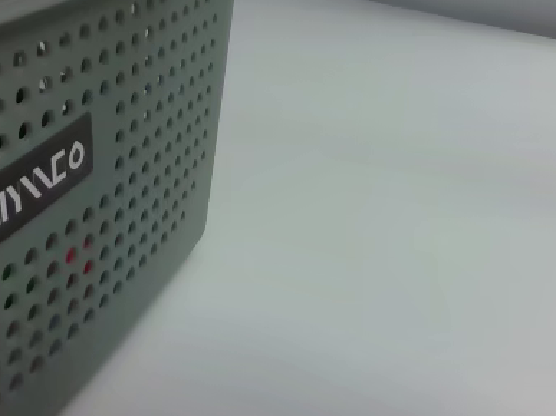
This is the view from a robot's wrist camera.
Query: Need to know if pixel (26, 144) is further from the camera than pixel (137, 190).
[A] No [B] Yes
Result: [A]
Query: Give an estimate of the distance between pixel (375, 144) and pixel (272, 112).
[A] 7.3cm [B] 3.4cm [C] 15.9cm
Result: [A]
Query: Taking depth into account, what's the distance between pixel (257, 119) and pixel (137, 190)?
[A] 14.1cm [B] 25.7cm
Result: [B]
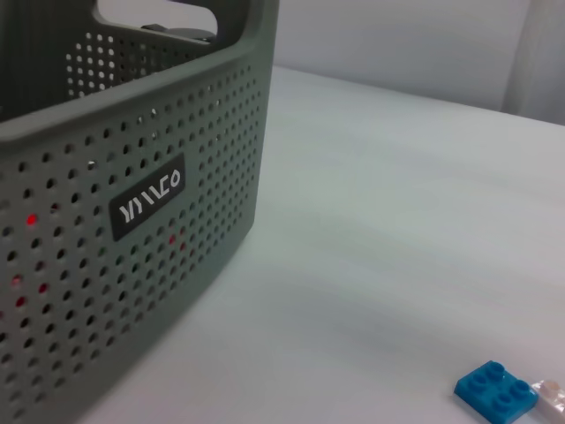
Query: Need to know if pixel (495, 151) is further from the camera than pixel (17, 396).
[A] Yes [B] No
Result: [A]
Query: Give an estimate of the distance between pixel (495, 297) and pixel (26, 247).
[A] 17.2cm [B] 9.5cm [C] 31.0cm
Result: [C]
Query: Taking depth into account, what's the distance between pixel (495, 151) and pixel (489, 38)?
[A] 33.8cm [B] 21.4cm
Result: [B]
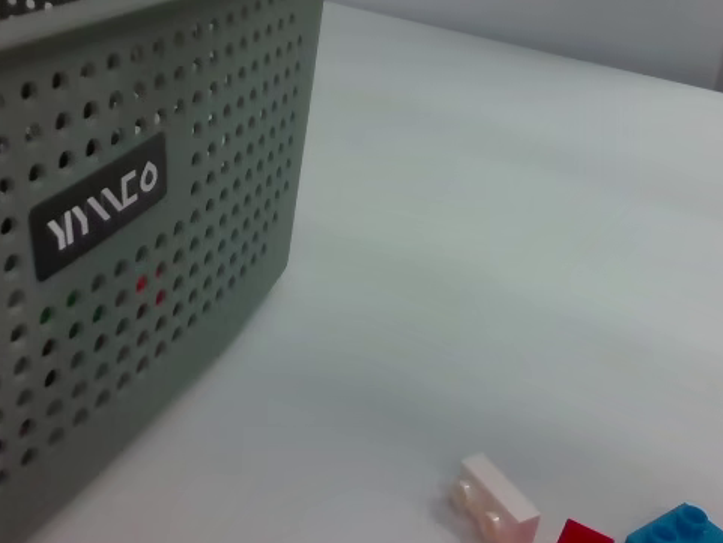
Query: Need to know if pixel (669, 0) is further from the camera than pixel (32, 271).
[A] Yes [B] No
Result: [A]
Query: Give an estimate of the distance between pixel (666, 242) and pixel (642, 370).
[A] 6.0cm [B] 28.2cm [C] 13.0cm [D] 61.1cm
Result: [C]
Query: Taking depth into account, what's the distance between pixel (251, 307) and pixel (54, 251)?
[A] 14.7cm [B] 8.1cm
Result: [A]
